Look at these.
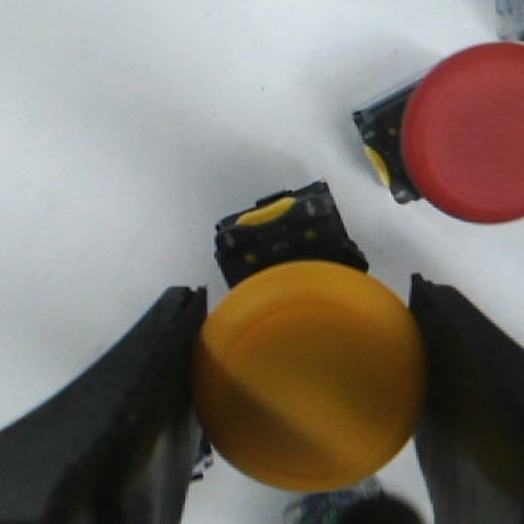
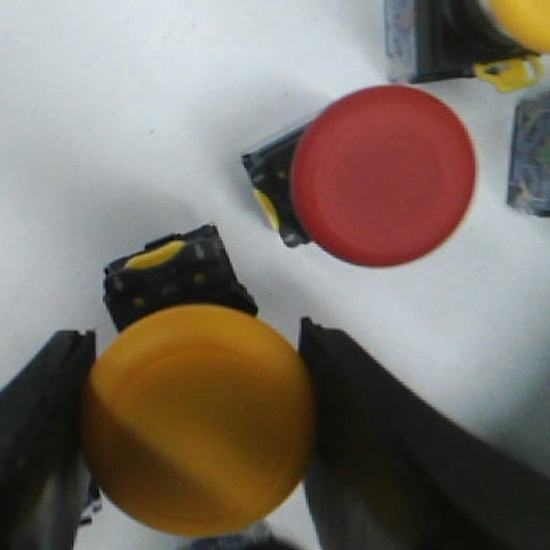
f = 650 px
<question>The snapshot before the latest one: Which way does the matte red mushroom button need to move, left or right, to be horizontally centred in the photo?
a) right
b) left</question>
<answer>b</answer>
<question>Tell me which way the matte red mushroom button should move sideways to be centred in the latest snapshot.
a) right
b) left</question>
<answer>b</answer>
